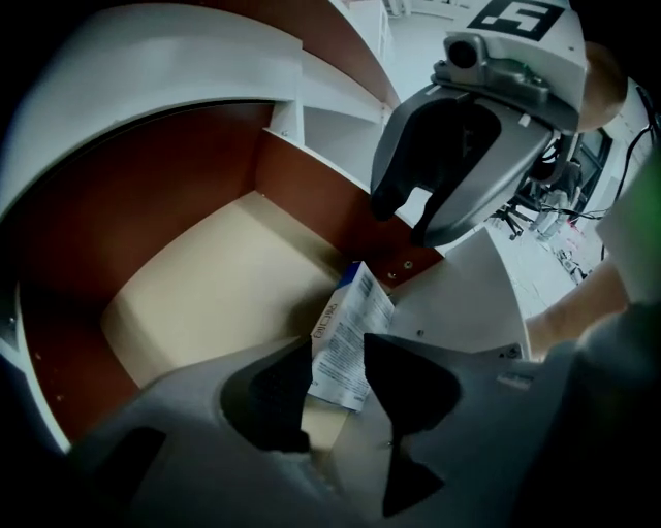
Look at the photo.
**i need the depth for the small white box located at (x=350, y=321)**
It's 0.145 m away.

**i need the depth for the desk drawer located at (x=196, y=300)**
It's 0.130 m away.

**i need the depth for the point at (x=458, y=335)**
It's 0.092 m away.

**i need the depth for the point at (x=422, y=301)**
It's 0.157 m away.

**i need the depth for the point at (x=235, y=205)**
It's 0.201 m away.

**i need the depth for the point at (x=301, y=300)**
It's 0.183 m away.

